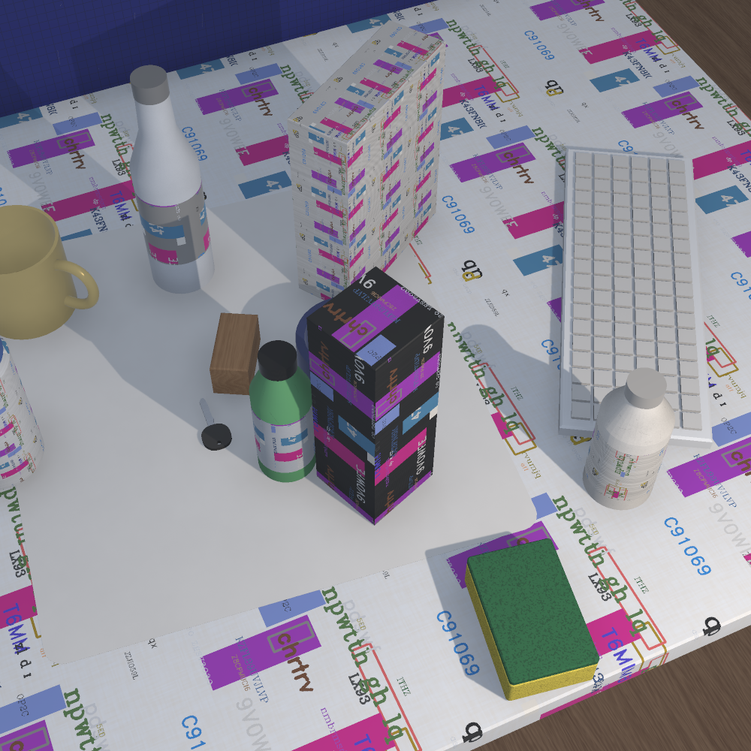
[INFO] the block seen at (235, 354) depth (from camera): 104.1 cm
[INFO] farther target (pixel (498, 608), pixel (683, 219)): pixel (683, 219)
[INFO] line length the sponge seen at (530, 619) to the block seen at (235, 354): 34.6 cm
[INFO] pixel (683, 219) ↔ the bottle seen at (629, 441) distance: 34.7 cm
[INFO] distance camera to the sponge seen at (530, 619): 88.9 cm
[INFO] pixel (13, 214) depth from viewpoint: 109.0 cm
